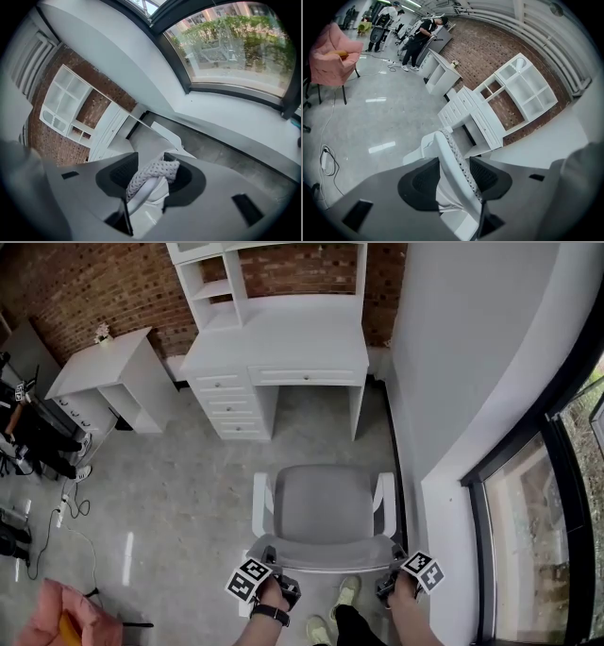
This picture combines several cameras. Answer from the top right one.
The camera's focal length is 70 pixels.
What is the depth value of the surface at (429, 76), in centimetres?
186.3 cm.
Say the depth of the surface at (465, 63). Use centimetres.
149.5 cm.
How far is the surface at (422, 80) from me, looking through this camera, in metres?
1.665 m.
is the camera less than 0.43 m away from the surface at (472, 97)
No.
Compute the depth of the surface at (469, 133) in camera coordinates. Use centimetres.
170.1 cm.
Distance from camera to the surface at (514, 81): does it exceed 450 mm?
Yes.
